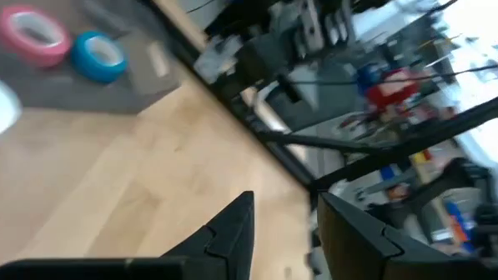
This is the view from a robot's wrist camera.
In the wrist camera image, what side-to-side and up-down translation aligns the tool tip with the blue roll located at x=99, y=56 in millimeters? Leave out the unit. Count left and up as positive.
+221, +55

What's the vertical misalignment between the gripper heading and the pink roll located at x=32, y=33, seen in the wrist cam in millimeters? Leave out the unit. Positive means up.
+78

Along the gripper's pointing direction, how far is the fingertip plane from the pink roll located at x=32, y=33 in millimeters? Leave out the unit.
227

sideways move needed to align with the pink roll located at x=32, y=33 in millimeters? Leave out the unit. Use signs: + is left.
+264

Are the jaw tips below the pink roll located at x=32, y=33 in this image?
yes

